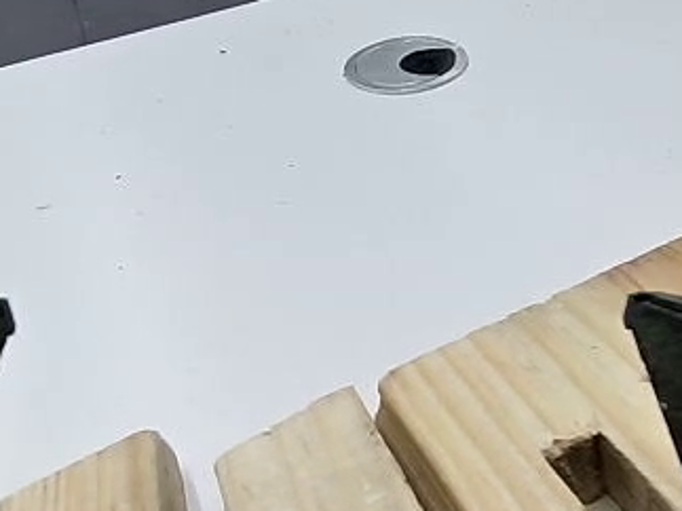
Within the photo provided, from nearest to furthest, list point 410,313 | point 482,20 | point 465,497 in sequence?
point 465,497 < point 410,313 < point 482,20

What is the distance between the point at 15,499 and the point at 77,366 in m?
0.070

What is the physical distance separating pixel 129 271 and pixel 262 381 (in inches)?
3.31

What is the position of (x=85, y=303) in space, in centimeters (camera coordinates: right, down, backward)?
(-9.3, 1.8, -23.5)

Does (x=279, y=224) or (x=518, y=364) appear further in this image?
(x=279, y=224)

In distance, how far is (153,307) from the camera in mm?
228

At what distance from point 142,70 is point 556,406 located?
1.113 feet

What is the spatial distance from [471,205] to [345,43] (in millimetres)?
181

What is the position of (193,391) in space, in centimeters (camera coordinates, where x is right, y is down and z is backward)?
(-4.5, 4.2, -19.4)

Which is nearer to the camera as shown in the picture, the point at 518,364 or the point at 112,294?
the point at 518,364

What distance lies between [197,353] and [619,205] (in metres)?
0.162

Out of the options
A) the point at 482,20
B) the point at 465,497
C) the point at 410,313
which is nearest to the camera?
the point at 465,497

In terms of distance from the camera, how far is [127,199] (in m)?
0.288

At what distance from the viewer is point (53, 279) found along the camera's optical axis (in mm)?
249

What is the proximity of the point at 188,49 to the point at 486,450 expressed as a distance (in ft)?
1.142

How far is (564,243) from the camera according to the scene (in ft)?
0.734

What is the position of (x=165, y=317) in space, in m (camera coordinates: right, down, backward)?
(-0.061, 0.022, -0.222)

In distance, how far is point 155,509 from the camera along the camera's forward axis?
5.35 inches

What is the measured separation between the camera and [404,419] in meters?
0.142

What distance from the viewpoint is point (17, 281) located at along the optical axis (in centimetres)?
25.2

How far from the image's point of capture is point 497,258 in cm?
22.3

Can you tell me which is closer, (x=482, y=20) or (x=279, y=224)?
(x=279, y=224)

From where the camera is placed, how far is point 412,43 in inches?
14.75
